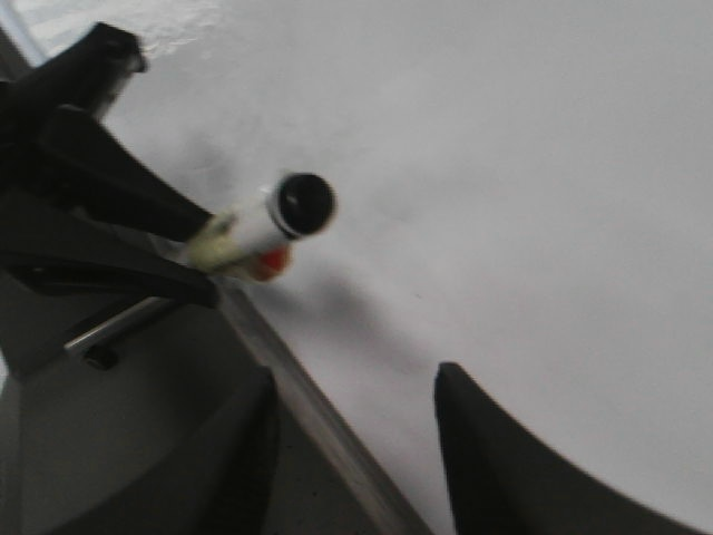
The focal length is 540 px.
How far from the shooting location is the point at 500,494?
2.68 inches

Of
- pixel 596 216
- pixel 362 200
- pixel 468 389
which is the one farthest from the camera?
pixel 362 200

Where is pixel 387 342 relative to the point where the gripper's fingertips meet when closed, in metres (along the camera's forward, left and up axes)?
(0.139, -0.012, -0.009)

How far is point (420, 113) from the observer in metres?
0.26

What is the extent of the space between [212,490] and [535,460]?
0.04 meters

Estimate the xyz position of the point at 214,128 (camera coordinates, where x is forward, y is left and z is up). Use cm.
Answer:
(35.9, 9.6, 8.3)

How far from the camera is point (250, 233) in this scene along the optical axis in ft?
0.52

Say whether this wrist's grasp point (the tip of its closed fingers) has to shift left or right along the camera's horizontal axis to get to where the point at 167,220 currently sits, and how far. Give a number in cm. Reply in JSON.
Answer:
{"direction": "left", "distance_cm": 7.2}

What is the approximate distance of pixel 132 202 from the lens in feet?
0.64

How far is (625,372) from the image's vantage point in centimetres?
19.4

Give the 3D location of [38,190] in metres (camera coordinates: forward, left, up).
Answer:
(0.186, 0.109, 0.022)

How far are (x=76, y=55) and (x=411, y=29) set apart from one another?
152 mm

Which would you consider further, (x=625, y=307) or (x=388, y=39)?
(x=388, y=39)

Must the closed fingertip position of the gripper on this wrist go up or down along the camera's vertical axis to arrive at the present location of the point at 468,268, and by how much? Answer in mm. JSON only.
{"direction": "up", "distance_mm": 27}

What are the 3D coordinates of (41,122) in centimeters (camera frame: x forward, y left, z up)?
(18.8, 10.9, 4.6)

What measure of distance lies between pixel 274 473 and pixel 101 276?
0.486 feet

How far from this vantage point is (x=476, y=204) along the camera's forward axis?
23.8 centimetres

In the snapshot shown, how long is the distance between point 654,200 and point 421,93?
0.12 m

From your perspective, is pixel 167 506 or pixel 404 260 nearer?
pixel 167 506

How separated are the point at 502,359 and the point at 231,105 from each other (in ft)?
0.78

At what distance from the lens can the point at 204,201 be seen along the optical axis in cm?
35.0

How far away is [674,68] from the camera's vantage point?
0.21m

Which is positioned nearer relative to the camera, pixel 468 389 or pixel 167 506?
pixel 167 506

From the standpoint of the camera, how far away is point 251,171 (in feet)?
1.09

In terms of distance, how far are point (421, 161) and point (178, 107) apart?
0.688 feet

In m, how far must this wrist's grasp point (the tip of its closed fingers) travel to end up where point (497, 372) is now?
0.12

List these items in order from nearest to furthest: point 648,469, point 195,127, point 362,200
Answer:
1. point 648,469
2. point 362,200
3. point 195,127
